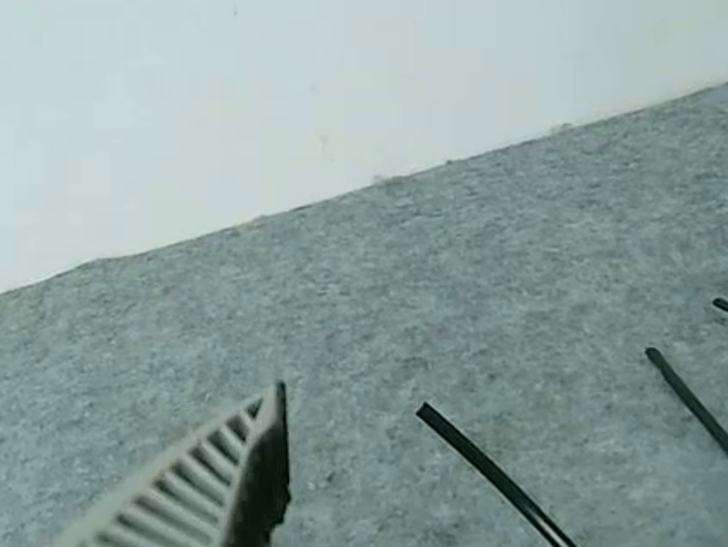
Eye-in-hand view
How far from the spot at (147, 317) is the spot at (233, 503)? Report lengths in mm. -> 335 mm
Work out how far the pale wall at (336, 9) is from the spot at (164, 279). Report lengths in mm. -> 179 mm
What depth would a depth sensor at the camera report for the spot at (233, 503)? Report lengths in mm. -> 95 mm
distance camera the spot at (193, 136)
Report lengths in mm. -> 447 mm
Range to the pale wall at (336, 9)? Report lengths in mm. -> 425 mm
distance the spot at (193, 136) and the spot at (537, 236)
Report lengths in mm. -> 203 mm
Estimate the camera's range to the spot at (147, 317). Report lengths in mm. -> 415 mm
Give me the direct distance from the spot at (725, 155) to the spot at (592, 76). Report lengths in mm. -> 96 mm
